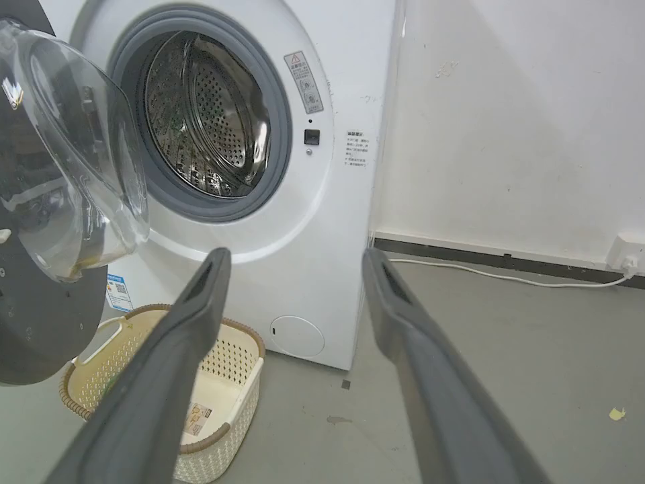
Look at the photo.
Roughly how far is the machine near x=329, y=222 from the spot at pixel x=267, y=210 in the actual scene? Measure in centimetres. 11.4
what depth is the machine near x=329, y=222 at
Measure in centimetres. 51.8
Would the spot at pixel x=259, y=417 be farther from the viewpoint than the spot at pixel x=105, y=41? yes
